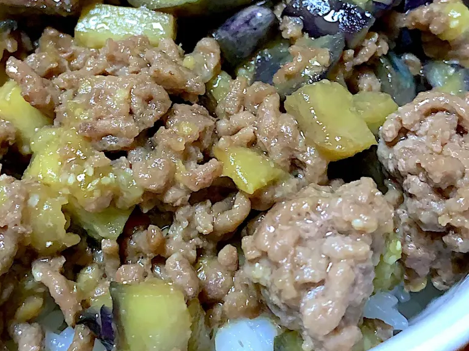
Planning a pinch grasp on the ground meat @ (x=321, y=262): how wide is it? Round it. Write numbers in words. Three centimetres
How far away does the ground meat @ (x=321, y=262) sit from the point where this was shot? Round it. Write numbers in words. Twenty centimetres
